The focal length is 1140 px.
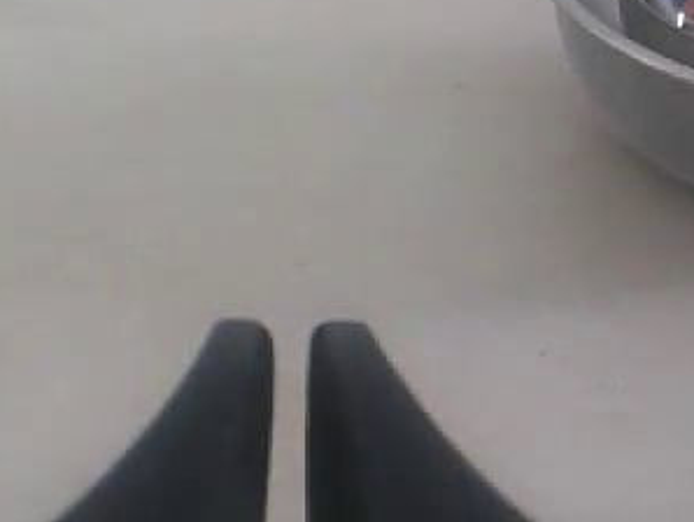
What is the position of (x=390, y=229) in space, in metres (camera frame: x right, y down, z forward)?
(0.017, -0.012, 0.441)

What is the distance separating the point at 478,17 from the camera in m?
0.58

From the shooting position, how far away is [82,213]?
1.483 ft

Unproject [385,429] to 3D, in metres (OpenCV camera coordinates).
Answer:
(0.003, 0.013, 0.094)

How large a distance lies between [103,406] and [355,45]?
0.842 feet

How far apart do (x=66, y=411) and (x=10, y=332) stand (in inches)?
1.80

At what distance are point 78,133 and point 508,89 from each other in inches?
7.71

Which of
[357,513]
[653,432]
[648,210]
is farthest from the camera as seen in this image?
[648,210]

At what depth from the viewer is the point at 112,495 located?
0.08 meters

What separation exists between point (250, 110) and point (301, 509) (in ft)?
0.73

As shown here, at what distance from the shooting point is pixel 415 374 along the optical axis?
1.251 ft

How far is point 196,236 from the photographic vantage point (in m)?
0.44

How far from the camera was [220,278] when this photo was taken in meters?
0.42

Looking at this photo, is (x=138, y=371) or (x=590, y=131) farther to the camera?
(x=590, y=131)

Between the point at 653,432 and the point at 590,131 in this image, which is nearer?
the point at 653,432

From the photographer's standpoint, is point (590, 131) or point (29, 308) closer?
point (29, 308)

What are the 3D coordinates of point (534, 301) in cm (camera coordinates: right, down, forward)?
(6.6, 1.4, 40.9)

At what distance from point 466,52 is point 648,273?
177mm

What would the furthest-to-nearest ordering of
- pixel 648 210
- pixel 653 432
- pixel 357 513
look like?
pixel 648 210 → pixel 653 432 → pixel 357 513

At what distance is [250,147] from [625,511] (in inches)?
8.82

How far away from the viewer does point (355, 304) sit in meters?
0.41

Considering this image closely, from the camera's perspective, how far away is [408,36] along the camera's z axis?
1.864 feet

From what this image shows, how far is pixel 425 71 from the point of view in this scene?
0.54 m
